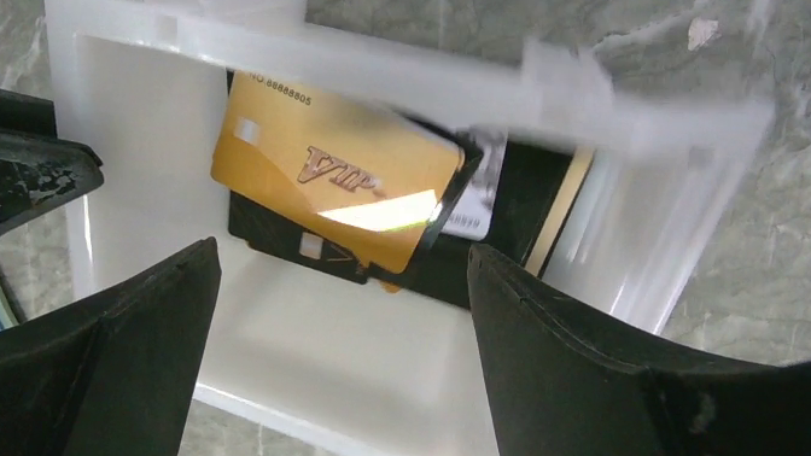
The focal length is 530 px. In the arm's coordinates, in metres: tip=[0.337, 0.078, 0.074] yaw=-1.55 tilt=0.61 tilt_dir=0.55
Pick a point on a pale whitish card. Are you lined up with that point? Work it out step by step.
Pale whitish card: pixel (470, 218)
Where the gripper would land, going straight down: (382, 203)
Error right in the image: about 0.030 m
Error up in the image: about -0.006 m
Image right, in the arm's axes = (cos(yaw), sin(yaw)) = (cos(-1.55), sin(-1.55)) = (0.021, -1.000)
Image up, in the arm's axes = (-sin(yaw), cos(yaw)) = (1.000, 0.021)
Move = error right * image right + error up * image up = 0.030 * (0.021, -1.000) + (-0.006) * (1.000, 0.021) = (-0.005, -0.030) m
New position = tip + move = (0.337, 0.078) + (-0.005, -0.030) = (0.332, 0.048) m
Length of the move = sqrt((-0.005)^2 + (-0.030)^2) = 0.030 m
Lined up (within 0.02 m)? 0.030 >= 0.02, so no
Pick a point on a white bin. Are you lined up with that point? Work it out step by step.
White bin: pixel (342, 361)
Where the gripper would land, going straight down: (382, 203)
Error right in the image: about -0.009 m
Error up in the image: about -0.058 m
Image right, in the arm's axes = (cos(yaw), sin(yaw)) = (cos(-1.55), sin(-1.55)) = (0.021, -1.000)
Image up, in the arm's axes = (-sin(yaw), cos(yaw)) = (1.000, 0.021)
Move = error right * image right + error up * image up = -0.009 * (0.021, -1.000) + (-0.058) * (1.000, 0.021) = (-0.058, 0.008) m
New position = tip + move = (0.337, 0.078) + (-0.058, 0.008) = (0.279, 0.086) m
Length of the move = sqrt((-0.058)^2 + 0.008^2) = 0.059 m
Lined up (within 0.02 m)? 0.059 >= 0.02, so no
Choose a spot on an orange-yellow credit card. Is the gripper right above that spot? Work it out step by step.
Orange-yellow credit card: pixel (320, 153)
Where the gripper would land, going straight down: (382, 203)
Error right in the image: about -0.021 m
Error up in the image: about 0.017 m
Image right, in the arm's axes = (cos(yaw), sin(yaw)) = (cos(-1.55), sin(-1.55)) = (0.021, -1.000)
Image up, in the arm's axes = (-sin(yaw), cos(yaw)) = (1.000, 0.021)
Move = error right * image right + error up * image up = -0.021 * (0.021, -1.000) + 0.017 * (1.000, 0.021) = (0.017, 0.021) m
New position = tip + move = (0.337, 0.078) + (0.017, 0.021) = (0.354, 0.099) m
Length of the move = sqrt(0.017^2 + 0.021^2) = 0.027 m
Lined up (within 0.02 m)? 0.027 >= 0.02, so no
